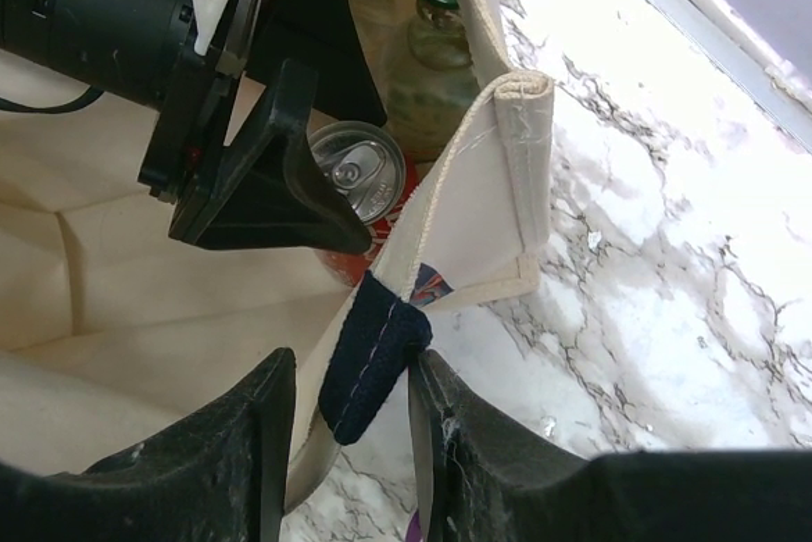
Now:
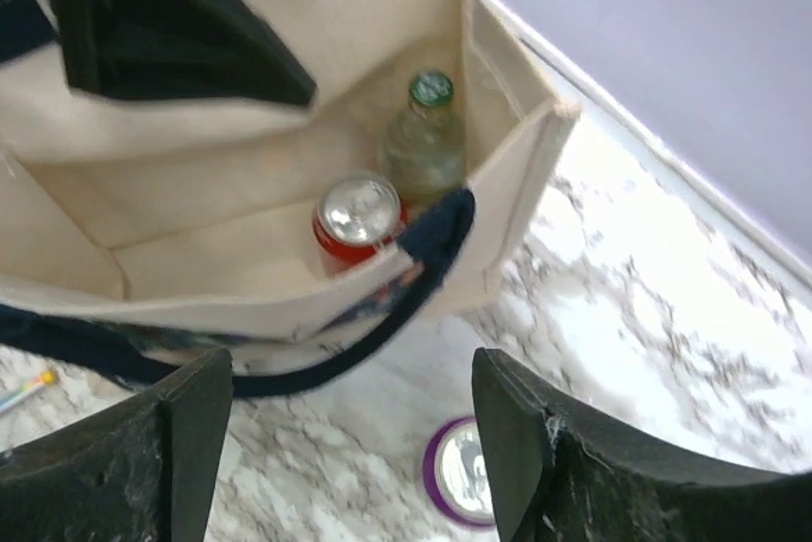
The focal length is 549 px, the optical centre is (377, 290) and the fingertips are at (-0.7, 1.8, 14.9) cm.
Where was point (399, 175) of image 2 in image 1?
[406, 119]
